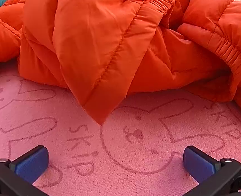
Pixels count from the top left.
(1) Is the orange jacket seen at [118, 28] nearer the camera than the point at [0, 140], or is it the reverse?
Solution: It's the orange jacket seen at [118, 28].
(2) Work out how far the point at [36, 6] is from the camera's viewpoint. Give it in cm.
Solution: Estimated at 12 centimetres.
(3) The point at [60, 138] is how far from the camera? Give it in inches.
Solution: The camera is 7 inches from the point at [60, 138].
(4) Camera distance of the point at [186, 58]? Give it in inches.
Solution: The point at [186, 58] sits about 7 inches away.
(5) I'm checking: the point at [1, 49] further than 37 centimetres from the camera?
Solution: no
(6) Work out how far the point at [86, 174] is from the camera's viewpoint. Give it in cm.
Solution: I'd estimate 14 centimetres.
